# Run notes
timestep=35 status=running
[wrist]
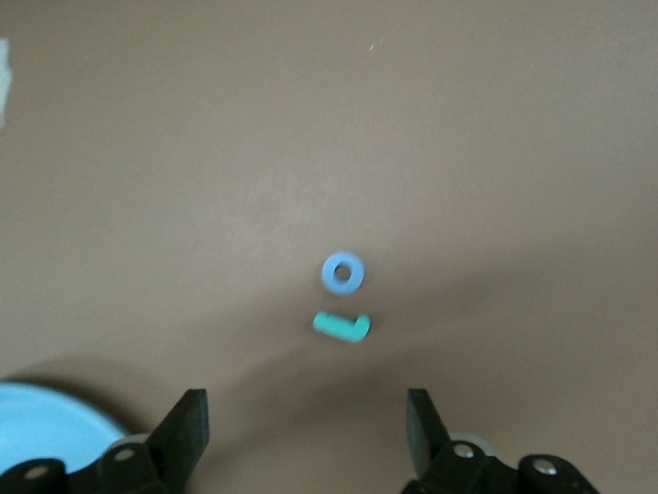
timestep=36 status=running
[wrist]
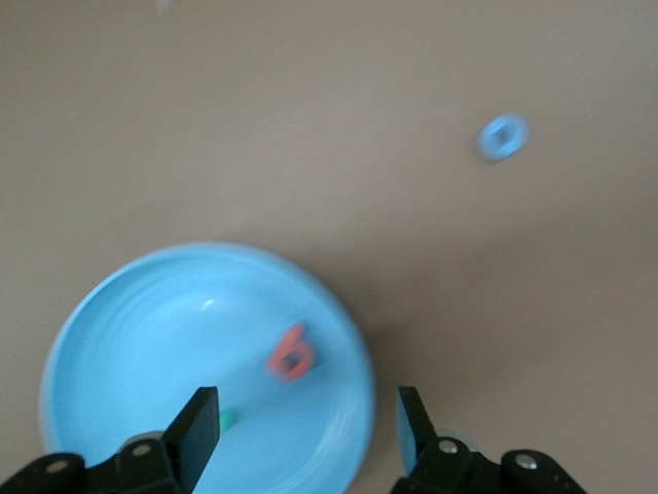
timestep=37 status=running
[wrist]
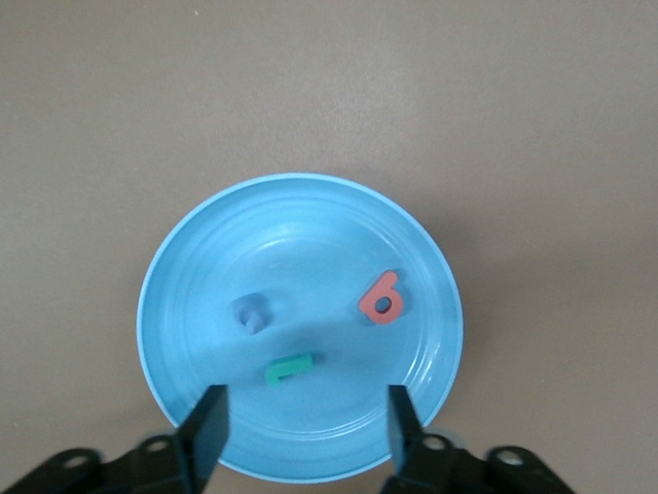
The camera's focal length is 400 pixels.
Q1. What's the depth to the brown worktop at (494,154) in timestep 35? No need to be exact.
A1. Looks like 246 mm.

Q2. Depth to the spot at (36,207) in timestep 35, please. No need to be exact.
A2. 244 mm, roughly.

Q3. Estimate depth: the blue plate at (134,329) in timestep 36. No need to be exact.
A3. Estimated at 256 mm.

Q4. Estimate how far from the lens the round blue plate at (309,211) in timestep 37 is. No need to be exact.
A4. The depth is 247 mm.

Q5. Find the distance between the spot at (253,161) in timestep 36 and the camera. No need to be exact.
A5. 257 mm from the camera.

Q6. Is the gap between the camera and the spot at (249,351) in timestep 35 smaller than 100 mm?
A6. Nope

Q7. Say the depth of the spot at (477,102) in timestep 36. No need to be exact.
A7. Looks like 258 mm.

